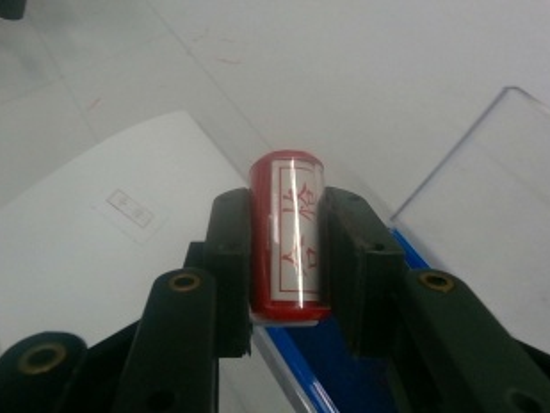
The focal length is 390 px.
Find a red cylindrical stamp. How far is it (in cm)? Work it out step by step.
Position in the image: (287, 171)
Opposite edges: (284, 152), (290, 321)
Size in the image = sqrt((290 - 284)^2 + (321 - 152)^2) = 169 px
Actual size ≈ 4.1 cm
Distance from the camera = focal length * actual size / size in the image = 390 * 4.1 / 169 = 9.5 cm
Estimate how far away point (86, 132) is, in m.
0.259
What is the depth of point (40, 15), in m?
0.328
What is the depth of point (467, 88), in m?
0.267
